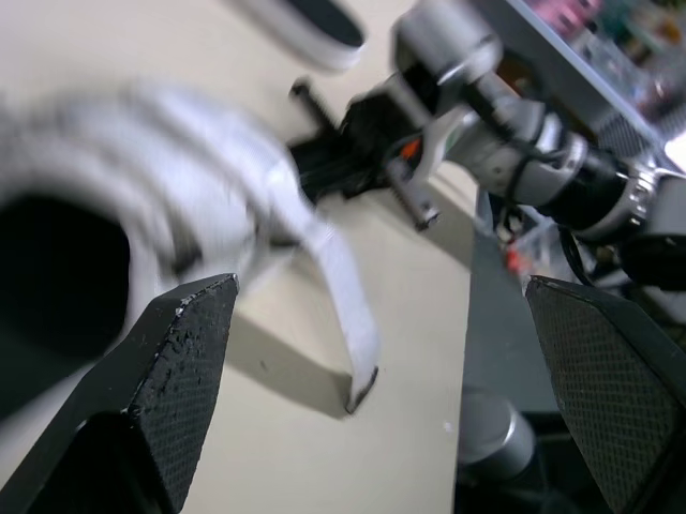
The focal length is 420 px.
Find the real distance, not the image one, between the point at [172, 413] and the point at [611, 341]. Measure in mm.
73 millimetres.

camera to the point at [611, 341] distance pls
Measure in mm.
71 millimetres.

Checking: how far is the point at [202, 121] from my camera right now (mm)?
164 millimetres.

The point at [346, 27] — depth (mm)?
392 millimetres.

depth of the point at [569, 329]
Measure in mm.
84 millimetres.

